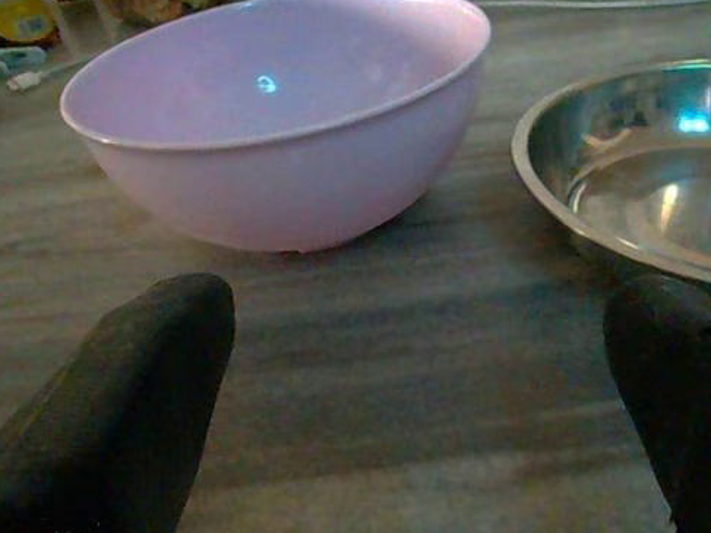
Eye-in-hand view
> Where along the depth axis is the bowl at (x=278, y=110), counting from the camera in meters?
0.260 meters
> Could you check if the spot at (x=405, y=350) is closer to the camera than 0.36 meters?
yep
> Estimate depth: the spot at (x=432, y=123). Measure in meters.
0.174 meters
